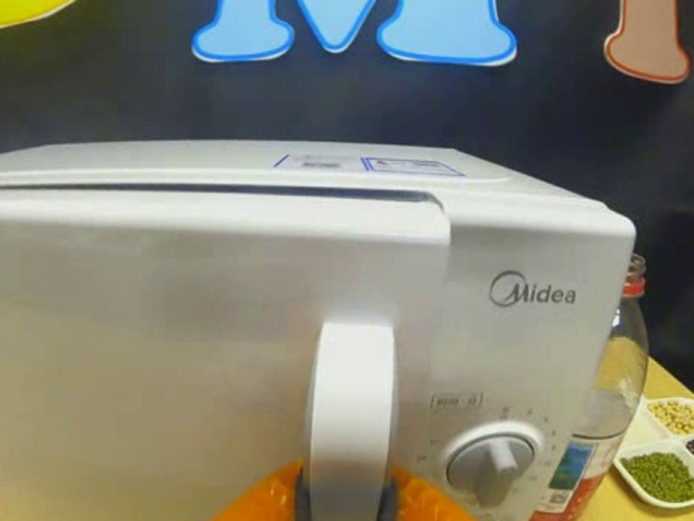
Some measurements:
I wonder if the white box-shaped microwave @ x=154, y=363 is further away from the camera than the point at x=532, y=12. no
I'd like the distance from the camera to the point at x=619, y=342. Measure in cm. around 20.6 cm
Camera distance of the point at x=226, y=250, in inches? around 5.3 in
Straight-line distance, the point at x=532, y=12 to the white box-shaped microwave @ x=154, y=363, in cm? around 54.3 cm
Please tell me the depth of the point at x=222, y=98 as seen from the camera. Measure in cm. around 50.7 cm
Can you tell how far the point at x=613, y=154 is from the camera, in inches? around 19.8 in
